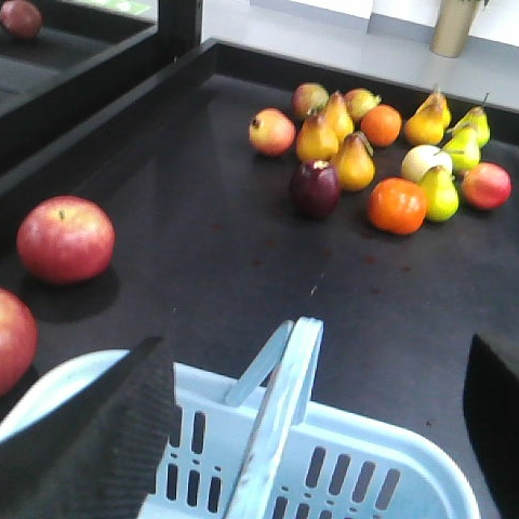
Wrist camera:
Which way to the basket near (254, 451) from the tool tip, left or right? Left
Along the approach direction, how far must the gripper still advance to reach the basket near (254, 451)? 59 millimeters
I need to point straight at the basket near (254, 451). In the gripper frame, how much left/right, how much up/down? 25 millimeters to the left; 78 millimeters down
